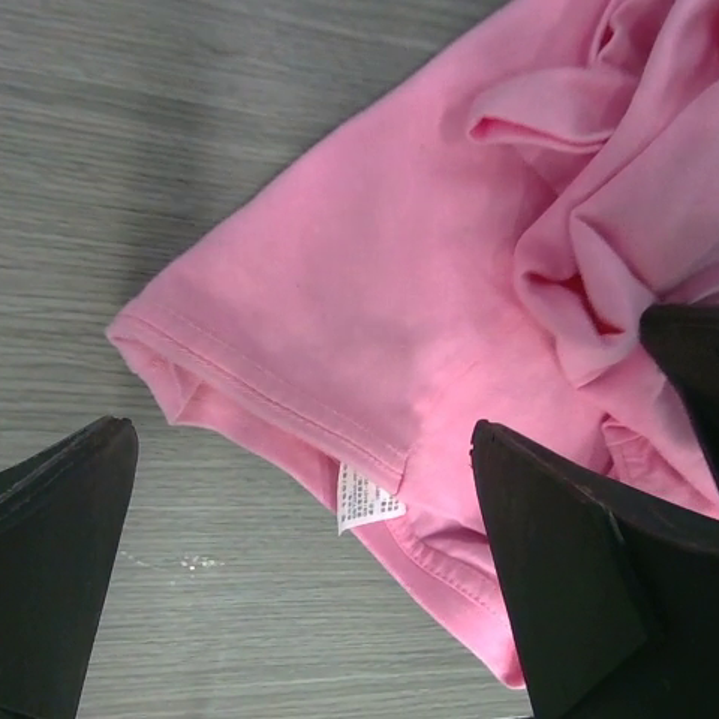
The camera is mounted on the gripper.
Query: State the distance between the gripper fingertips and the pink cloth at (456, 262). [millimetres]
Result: Approximately 85 mm.
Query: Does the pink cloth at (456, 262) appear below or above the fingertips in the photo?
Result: Above.
